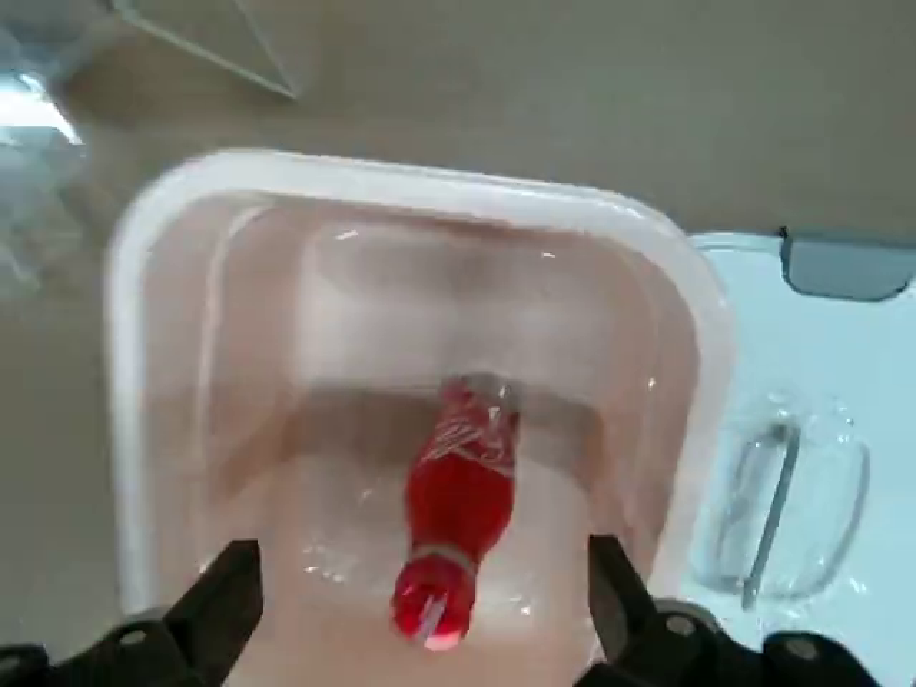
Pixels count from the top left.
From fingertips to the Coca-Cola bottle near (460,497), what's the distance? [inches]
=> 3.3 inches
